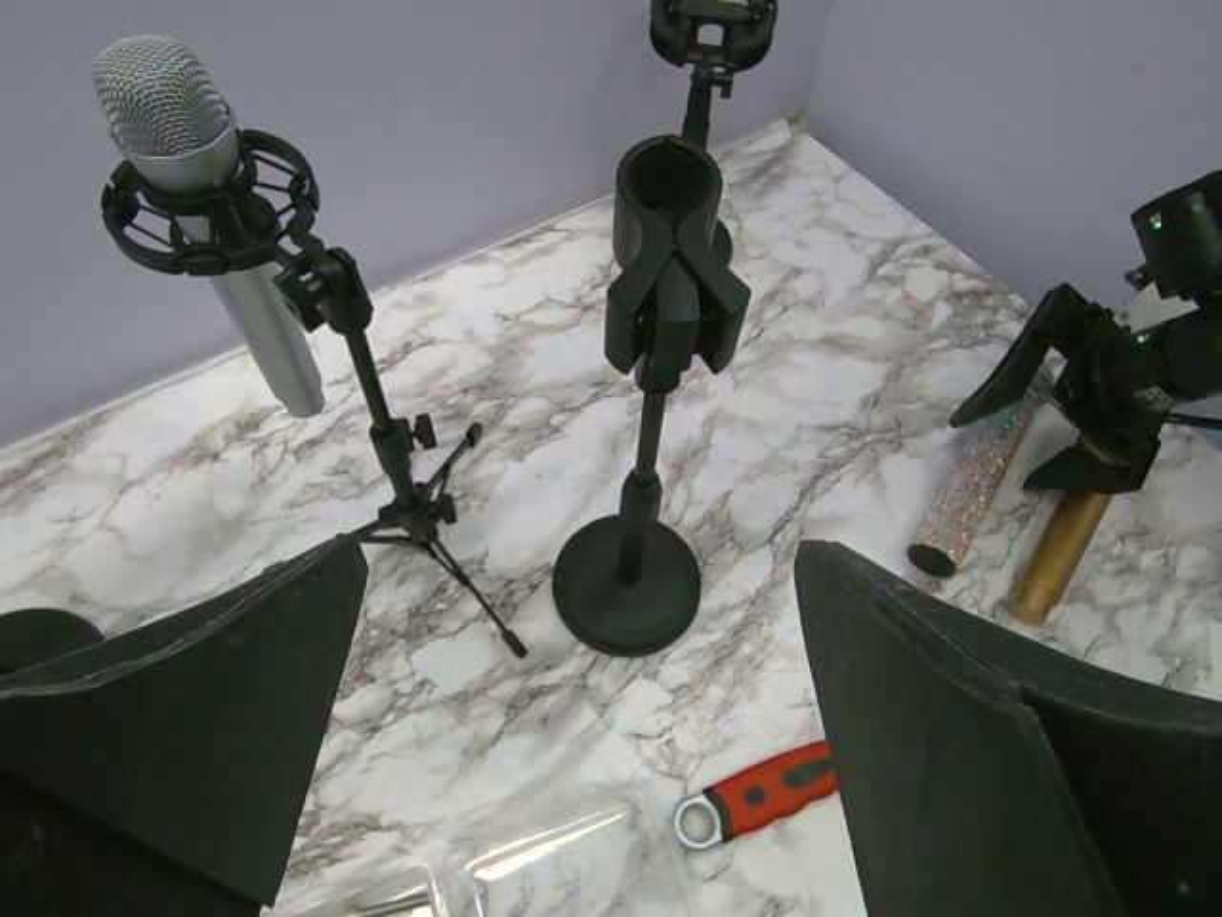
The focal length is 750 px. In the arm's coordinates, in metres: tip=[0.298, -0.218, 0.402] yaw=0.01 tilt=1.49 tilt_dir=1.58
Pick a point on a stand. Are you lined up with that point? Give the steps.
Stand: pixel (625, 583)
Where the gripper would land if lowered vertically: (568, 852)
Gap right in the picture ≈ 0.035 m
Gap up in the picture ≈ 0.173 m
Picture right, in the arm's axes = (cos(yaw), sin(yaw)) = (cos(0.01), sin(0.01)) = (1.000, 0.010)
Picture up, in the arm's axes = (-sin(yaw), cos(yaw)) = (-0.010, 1.000)
Move = gap right * picture right + gap up * picture up = 0.035 * (1.000, 0.010) + 0.173 * (-0.010, 1.000) = (0.033, 0.173) m
Target = tip + move = (0.298, -0.218) + (0.033, 0.173) = (0.331, -0.045) m
Distance to move = sqrt(0.033^2 + 0.173^2) = 0.176 m
Lined up (within 0.02 m)? 0.176 >= 0.02, so no
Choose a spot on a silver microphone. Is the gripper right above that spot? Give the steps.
Silver microphone: pixel (172, 123)
Where the gripper would land if lowered vertically: (568, 852)
Gap right in the picture ≈ -0.173 m
Gap up in the picture ≈ 0.221 m
Picture right, in the arm's axes = (cos(yaw), sin(yaw)) = (cos(0.01), sin(0.01)) = (1.000, 0.010)
Picture up, in the arm's axes = (-sin(yaw), cos(yaw)) = (-0.010, 1.000)
Move = gap right * picture right + gap up * picture up = -0.173 * (1.000, 0.010) + 0.221 * (-0.010, 1.000) = (-0.175, 0.219) m
Target = tip + move = (0.298, -0.218) + (-0.175, 0.219) = (0.123, 0.001) m
Distance to move = sqrt((-0.175)^2 + 0.219^2) = 0.280 m
Lined up (within 0.02 m)? 0.280 >= 0.02, so no
